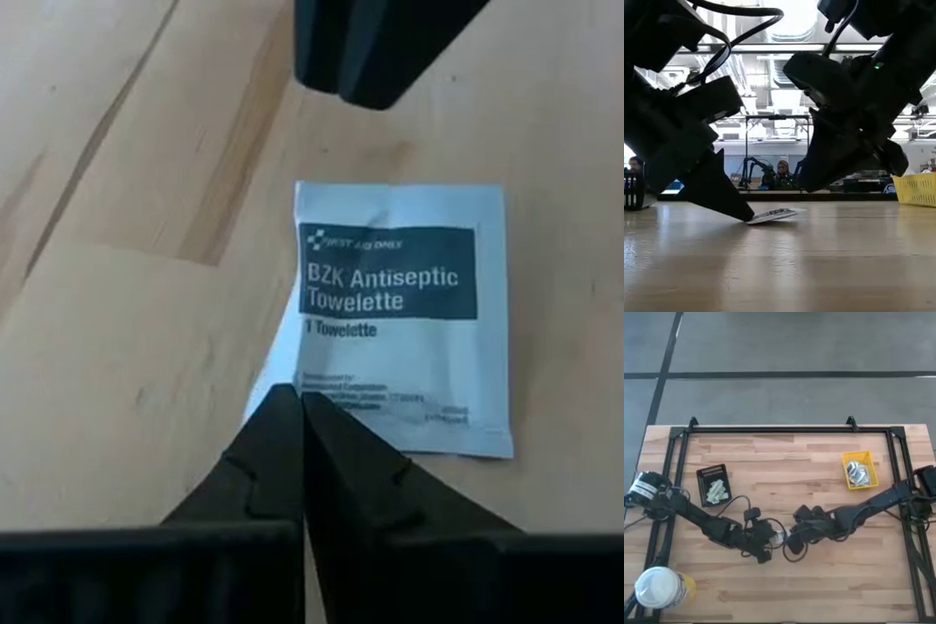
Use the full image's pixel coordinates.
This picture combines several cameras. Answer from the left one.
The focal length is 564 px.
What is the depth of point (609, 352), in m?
0.112
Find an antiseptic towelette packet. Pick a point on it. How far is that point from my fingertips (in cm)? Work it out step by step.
Where the fingertips would meet: at (307, 414), depth ≈ 11.0 cm
Antiseptic towelette packet: at (405, 316), depth ≈ 11.3 cm
Ahead = object depth − fingertip depth = 11.3 − 11.0 = 0.3 cm
Right of the fingertips ≈ 2.0 cm
Down from the fingertips ≈ -1.9 cm
Distance = √(ahead² + right² + down²) = √(0.3² + 2.0² + (-1.9)²) = 2.8 cm
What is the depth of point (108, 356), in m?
0.120
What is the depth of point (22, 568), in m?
0.036
